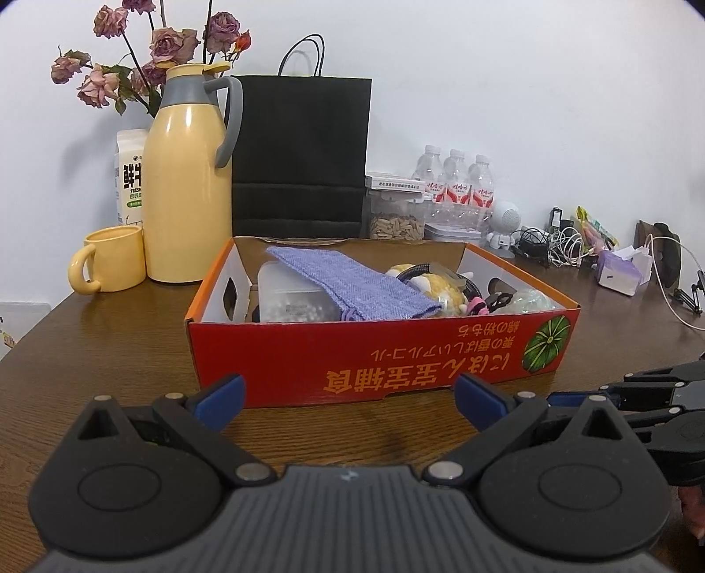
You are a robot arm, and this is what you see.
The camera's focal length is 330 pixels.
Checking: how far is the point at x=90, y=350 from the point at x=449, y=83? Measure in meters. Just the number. 0.800
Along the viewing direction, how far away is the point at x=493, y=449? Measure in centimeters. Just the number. 6.5
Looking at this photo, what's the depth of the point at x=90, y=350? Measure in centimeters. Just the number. 25.1
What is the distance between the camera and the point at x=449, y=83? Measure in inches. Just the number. 23.9
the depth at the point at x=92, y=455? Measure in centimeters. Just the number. 5.0
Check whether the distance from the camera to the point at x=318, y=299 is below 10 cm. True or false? false
